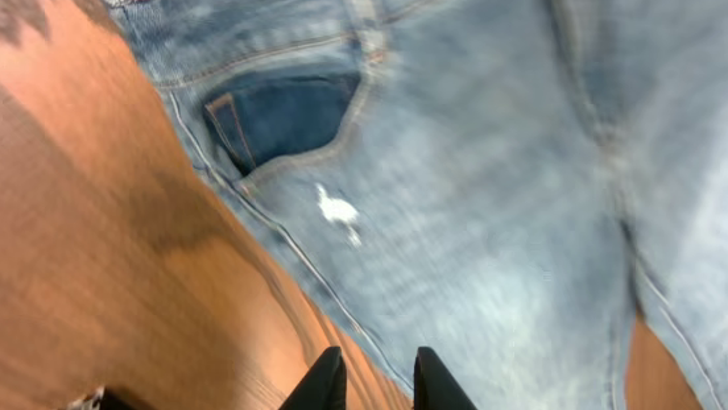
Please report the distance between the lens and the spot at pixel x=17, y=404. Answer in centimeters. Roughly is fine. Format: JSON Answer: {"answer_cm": 27}
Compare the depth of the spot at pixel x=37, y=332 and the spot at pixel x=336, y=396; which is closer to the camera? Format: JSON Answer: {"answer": "spot at pixel x=336, y=396"}
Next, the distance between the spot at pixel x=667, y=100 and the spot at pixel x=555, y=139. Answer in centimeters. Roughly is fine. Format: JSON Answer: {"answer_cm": 9}
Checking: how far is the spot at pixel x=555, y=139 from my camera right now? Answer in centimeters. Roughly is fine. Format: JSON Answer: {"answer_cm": 28}
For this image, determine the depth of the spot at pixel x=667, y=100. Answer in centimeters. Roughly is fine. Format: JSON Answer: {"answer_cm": 29}
